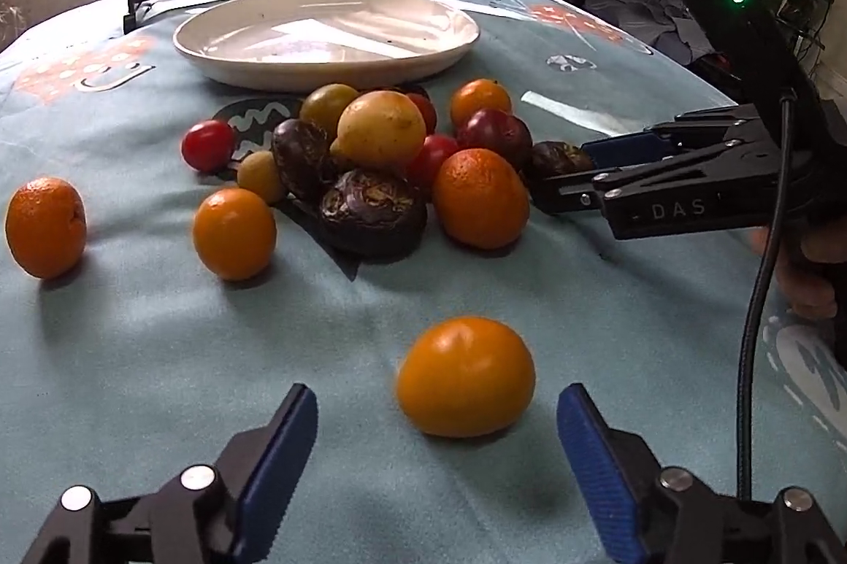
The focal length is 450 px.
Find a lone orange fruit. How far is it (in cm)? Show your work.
Pixel: (466, 377)
Edges: (395, 384), (535, 370)
Size in the image = √((535 − 395)² + (384 − 370)²) = 141 px
True size ≈ 4.1 cm
Distance = focal length × true size / size in the image = 450 × 4.1 / 141 = 13.1 cm
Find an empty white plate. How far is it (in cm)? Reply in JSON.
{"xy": [327, 41], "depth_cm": 34.4}
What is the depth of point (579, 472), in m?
0.097
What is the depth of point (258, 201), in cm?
16.2
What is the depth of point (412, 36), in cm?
37.2
